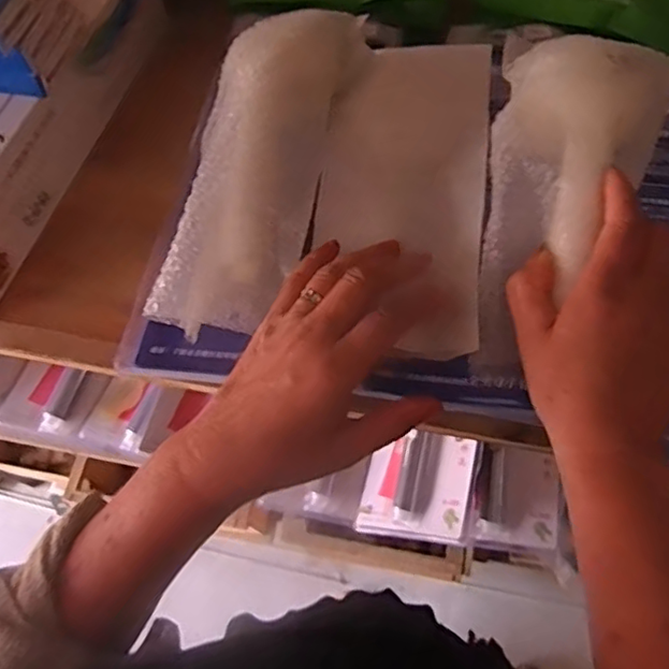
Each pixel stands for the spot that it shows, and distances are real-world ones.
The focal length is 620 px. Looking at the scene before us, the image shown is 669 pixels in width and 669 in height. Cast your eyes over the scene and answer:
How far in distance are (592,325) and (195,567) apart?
1.176 m

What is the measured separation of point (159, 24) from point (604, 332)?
49.9cm

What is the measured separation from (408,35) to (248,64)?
149 millimetres

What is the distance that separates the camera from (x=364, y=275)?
335 millimetres

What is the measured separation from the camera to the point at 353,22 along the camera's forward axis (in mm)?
446

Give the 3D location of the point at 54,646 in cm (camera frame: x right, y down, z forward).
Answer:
(-13.1, 14.7, 32.4)

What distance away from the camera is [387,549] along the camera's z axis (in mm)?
1048

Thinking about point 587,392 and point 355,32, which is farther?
point 355,32

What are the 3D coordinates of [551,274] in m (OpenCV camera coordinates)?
(0.119, -0.033, 0.328)

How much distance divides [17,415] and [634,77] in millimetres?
929

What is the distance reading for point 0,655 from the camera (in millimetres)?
316

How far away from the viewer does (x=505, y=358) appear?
0.352 meters

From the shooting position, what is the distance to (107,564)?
32.7 cm

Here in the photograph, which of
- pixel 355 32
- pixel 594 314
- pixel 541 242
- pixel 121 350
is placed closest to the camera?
pixel 594 314

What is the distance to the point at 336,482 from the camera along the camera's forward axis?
87.5 centimetres

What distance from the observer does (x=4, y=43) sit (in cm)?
41.5

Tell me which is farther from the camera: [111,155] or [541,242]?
[111,155]

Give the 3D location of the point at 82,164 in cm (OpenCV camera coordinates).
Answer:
(-20.6, -14.1, 52.8)

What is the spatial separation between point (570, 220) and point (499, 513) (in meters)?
0.550

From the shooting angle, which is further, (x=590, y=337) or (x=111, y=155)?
(x=111, y=155)

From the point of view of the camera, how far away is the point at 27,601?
13.11 inches

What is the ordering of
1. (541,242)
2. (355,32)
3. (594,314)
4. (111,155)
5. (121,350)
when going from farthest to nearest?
(111,155) > (355,32) > (121,350) > (541,242) > (594,314)

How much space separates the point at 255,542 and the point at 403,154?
108.9 cm
